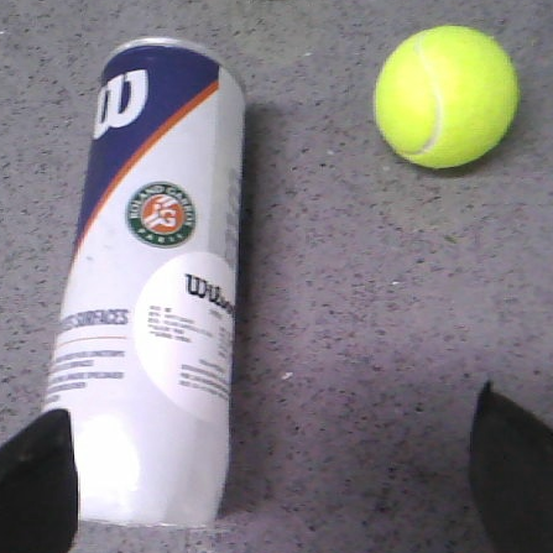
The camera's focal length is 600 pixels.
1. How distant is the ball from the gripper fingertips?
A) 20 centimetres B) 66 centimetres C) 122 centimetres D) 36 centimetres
A) 20 centimetres
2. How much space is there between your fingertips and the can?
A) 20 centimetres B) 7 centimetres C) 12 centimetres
C) 12 centimetres
